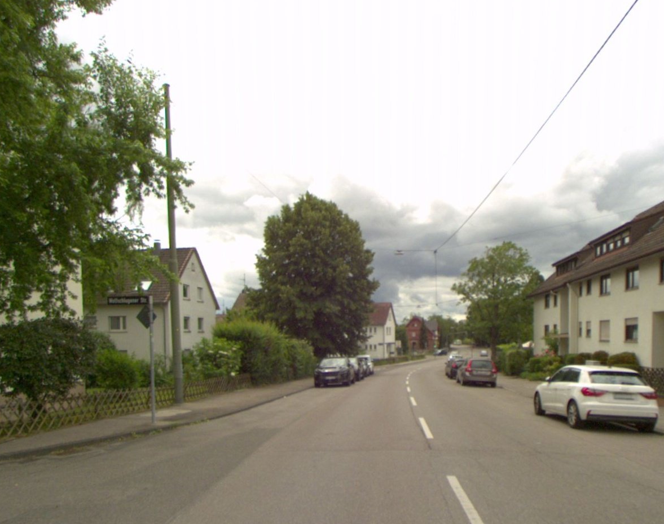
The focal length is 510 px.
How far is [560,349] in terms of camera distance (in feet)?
103

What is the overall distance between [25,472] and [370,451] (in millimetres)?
5532

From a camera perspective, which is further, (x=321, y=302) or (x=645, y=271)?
(x=321, y=302)

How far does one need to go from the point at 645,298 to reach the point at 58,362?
998 inches

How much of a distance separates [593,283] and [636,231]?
15.8 ft

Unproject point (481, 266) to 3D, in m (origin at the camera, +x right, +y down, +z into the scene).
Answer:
(16.16, 0.60, 54.79)

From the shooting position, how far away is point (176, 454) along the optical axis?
871 cm

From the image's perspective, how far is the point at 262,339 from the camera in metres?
25.2

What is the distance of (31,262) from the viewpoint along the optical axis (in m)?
12.4

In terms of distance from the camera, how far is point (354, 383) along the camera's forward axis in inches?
1128

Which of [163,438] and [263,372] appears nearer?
[163,438]

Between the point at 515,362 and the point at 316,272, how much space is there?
20568mm

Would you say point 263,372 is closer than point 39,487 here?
No

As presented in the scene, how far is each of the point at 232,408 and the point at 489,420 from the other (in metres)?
8.82

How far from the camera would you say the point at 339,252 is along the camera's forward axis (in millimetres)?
44666

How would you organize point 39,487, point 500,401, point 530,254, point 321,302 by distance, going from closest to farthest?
point 39,487 < point 500,401 < point 321,302 < point 530,254

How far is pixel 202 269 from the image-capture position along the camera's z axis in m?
48.0

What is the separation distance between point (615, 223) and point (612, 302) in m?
4.85

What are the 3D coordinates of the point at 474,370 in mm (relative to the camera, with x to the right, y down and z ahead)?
(7507, 5686, 25912)

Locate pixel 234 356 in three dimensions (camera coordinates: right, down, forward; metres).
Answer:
(-4.21, 4.24, 22.49)

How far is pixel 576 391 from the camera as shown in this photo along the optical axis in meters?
10.4

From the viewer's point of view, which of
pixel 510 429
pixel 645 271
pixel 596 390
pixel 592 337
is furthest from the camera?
pixel 592 337

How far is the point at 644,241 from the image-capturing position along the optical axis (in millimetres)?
24901
